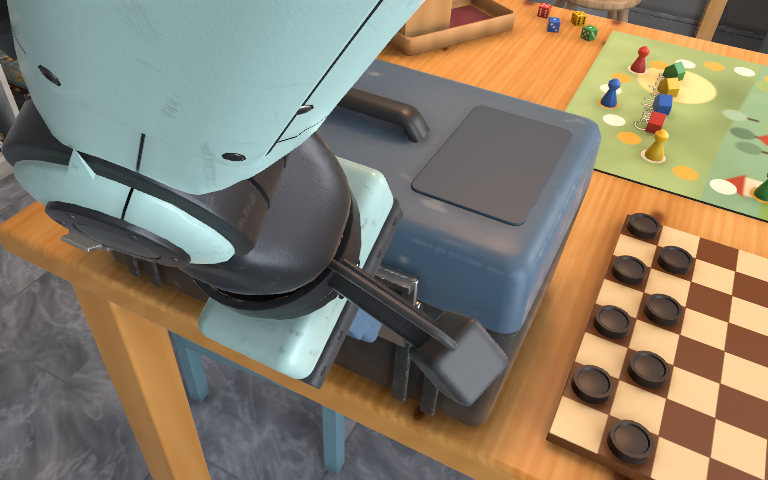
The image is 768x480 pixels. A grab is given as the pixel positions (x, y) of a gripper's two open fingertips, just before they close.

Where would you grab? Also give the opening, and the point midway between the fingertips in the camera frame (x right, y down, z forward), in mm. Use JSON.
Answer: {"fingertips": [[647, 251], [701, 273]], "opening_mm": 54, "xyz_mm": [286, 22, 622]}

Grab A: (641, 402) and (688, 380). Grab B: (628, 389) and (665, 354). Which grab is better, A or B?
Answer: B

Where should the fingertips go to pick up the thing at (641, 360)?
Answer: [[615, 355], [678, 388]]

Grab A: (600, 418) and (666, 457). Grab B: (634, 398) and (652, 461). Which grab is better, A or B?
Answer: A

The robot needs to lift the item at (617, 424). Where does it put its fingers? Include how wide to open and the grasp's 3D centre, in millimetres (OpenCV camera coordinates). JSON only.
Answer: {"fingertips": [[595, 423], [664, 466]], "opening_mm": 54, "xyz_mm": [183, 152, 471]}

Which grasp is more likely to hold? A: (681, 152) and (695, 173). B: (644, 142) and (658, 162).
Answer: B

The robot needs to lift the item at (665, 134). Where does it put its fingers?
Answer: [[632, 152], [678, 151]]

